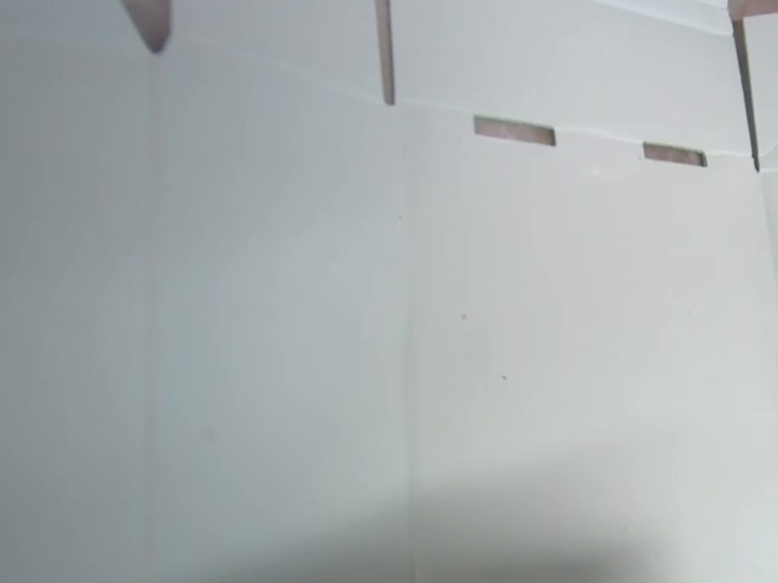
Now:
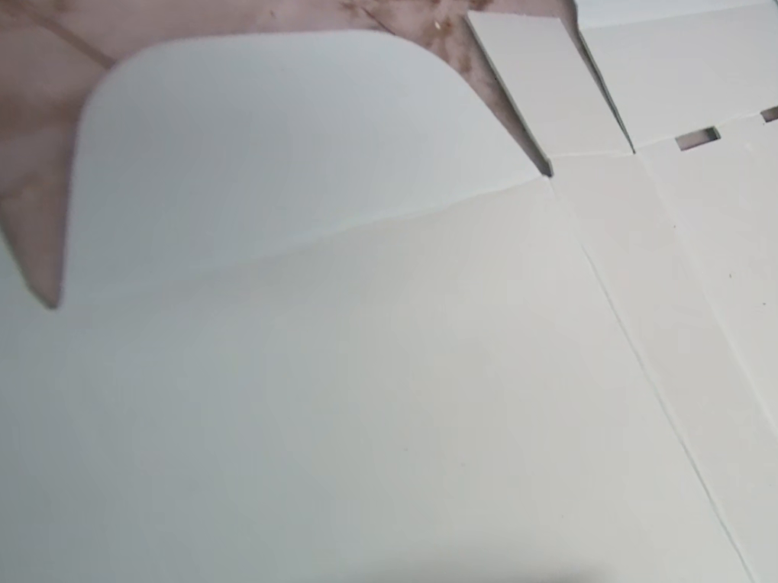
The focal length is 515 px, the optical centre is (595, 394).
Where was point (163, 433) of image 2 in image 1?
[403, 487]
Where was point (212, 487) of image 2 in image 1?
[443, 532]
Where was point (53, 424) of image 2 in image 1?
[326, 484]
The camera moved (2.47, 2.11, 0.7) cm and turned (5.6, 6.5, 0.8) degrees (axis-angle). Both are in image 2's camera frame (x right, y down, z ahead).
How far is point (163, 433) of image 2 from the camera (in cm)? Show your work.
Match in image 1: (403, 487)
Lens distortion: small
Without the rotation = (403, 487) rotated by (-5.6, -6.5, -0.8) degrees = (329, 550)
Disparity in x = 329 - 163 = 166 px
Pixels from centre = 329 - 595 = -266 px
Depth = (focal length * move right - pixels from centre * move ahead) / disparity = (515 * 2.47 - (-266) * 0.7) / 166 = (1272.05 - (-186.2)) / 166 = 1458.25 / 166 = 8.8 cm
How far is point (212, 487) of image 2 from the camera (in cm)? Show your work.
Match in image 1: (443, 532)
Lens distortion: small, but non-square pixels can throw off triangulation
Depth by eye ≈ 8.8 cm
